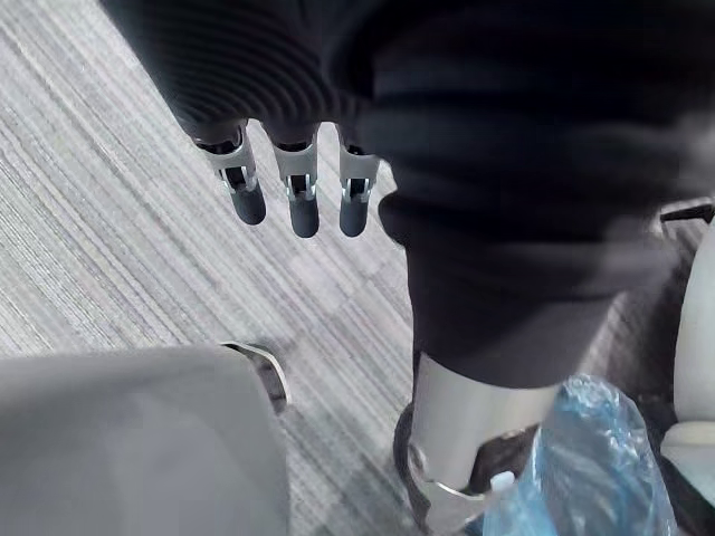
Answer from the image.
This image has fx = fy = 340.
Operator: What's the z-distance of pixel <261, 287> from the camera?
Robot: 491 mm.
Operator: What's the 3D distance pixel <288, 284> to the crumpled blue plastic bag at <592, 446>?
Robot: Just about 416 mm.
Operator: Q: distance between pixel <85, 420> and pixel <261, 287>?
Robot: Close to 420 mm.
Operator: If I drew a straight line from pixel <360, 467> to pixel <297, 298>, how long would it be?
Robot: My estimate is 257 mm.
